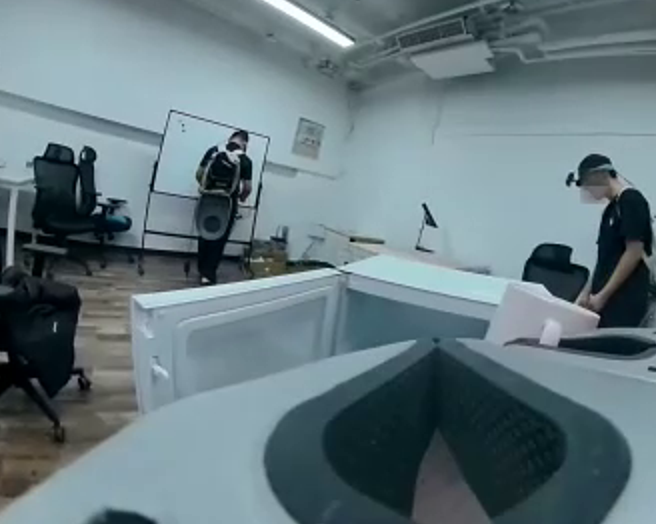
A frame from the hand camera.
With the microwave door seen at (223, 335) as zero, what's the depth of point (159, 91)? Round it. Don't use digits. Two hundred eighty-eight centimetres.
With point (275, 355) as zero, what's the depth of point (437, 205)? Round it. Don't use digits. Two hundred eighty centimetres.
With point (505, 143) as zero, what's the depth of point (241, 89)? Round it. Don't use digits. One hundred twenty-two centimetres.
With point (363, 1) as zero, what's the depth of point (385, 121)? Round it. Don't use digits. One hundred thirty-five centimetres.
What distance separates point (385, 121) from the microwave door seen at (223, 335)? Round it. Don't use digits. Four hundred thirty-two centimetres.
